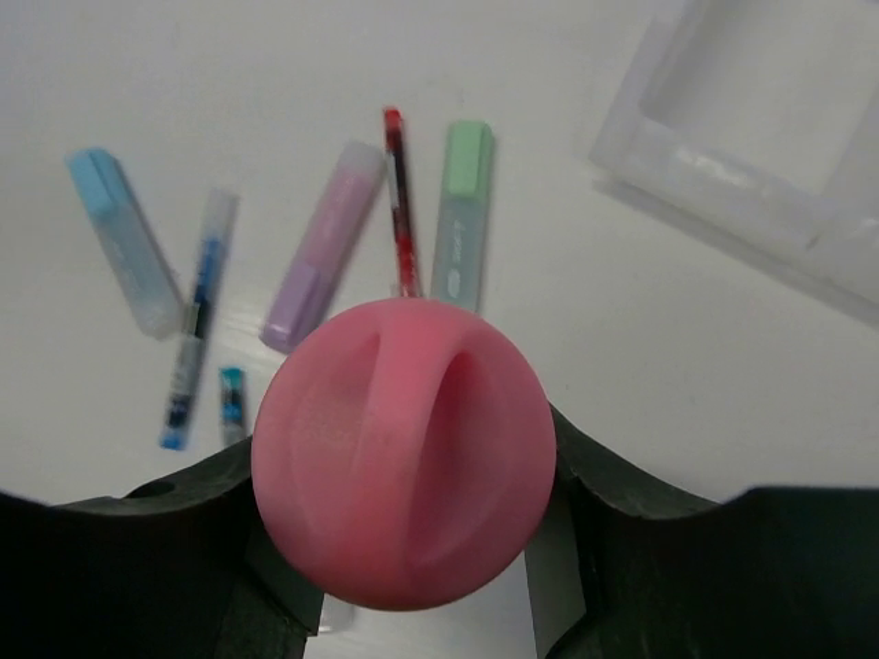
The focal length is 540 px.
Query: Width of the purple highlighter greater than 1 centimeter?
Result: Yes.
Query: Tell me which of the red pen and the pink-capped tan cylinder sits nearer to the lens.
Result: pink-capped tan cylinder
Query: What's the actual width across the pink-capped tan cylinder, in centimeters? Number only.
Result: 4.6
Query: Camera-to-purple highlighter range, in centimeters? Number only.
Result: 27.0
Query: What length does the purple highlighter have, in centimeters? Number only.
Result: 12.0
